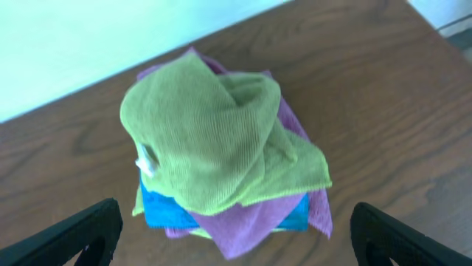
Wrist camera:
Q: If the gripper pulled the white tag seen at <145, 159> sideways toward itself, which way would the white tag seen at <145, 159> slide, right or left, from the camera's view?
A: right
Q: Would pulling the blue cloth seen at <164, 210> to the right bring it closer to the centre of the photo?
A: yes
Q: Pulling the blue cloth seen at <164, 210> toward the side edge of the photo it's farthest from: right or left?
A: right
